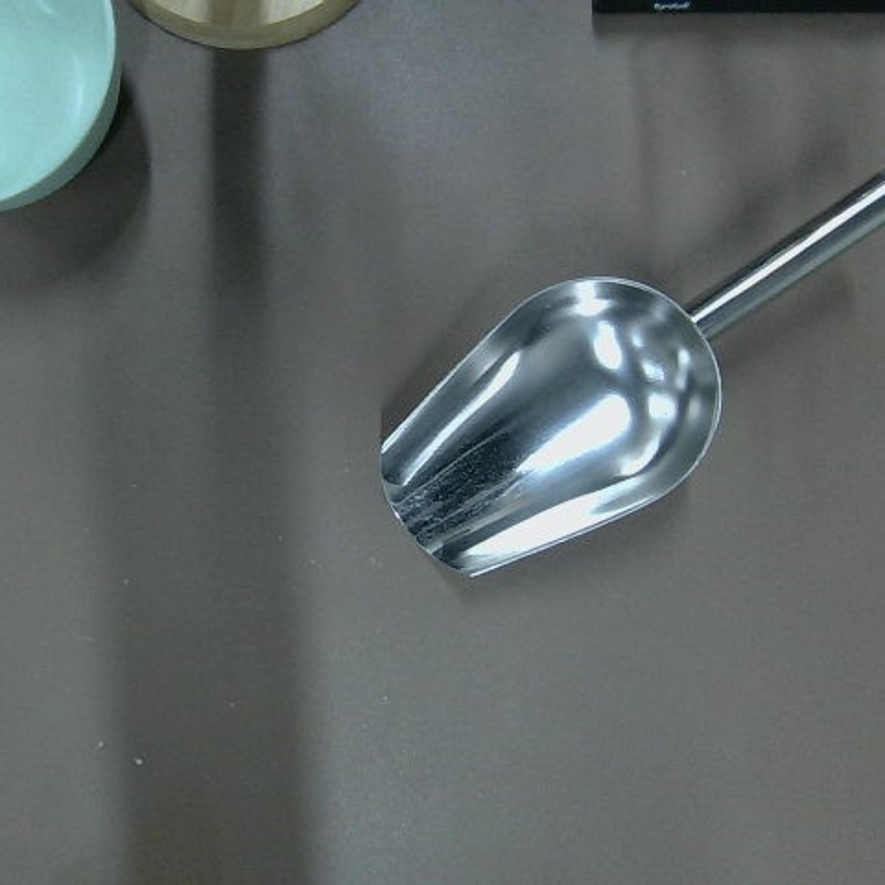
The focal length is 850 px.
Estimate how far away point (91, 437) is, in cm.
39.5
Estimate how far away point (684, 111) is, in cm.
38.3
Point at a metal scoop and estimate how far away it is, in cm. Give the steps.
Pixel: (581, 410)
Endpoints: (620, 279), (697, 461)
Size in pixels = √((697 - 620)² + (461 - 279)²) = 198 px
Actual size ≈ 8.0 cm
Distance from the camera = focal length · actual size / size in pixels = 850 · 8.0 / 198 = 34.3 cm
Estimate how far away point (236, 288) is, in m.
0.393
